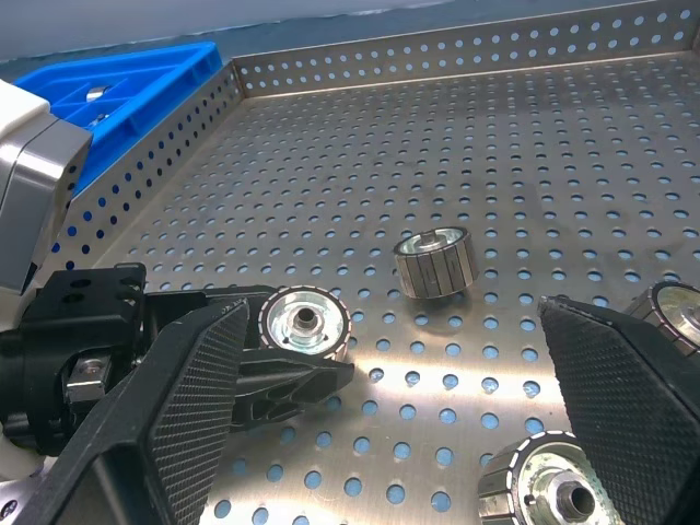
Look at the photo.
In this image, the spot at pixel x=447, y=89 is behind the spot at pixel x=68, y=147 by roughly 30.0 cm.
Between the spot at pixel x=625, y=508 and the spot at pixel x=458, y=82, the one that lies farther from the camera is the spot at pixel x=458, y=82.
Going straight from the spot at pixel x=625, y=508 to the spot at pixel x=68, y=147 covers 14.2 cm.
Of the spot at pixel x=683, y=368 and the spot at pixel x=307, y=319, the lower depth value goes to the spot at pixel x=683, y=368.
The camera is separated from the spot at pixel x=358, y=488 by 16.2 cm.
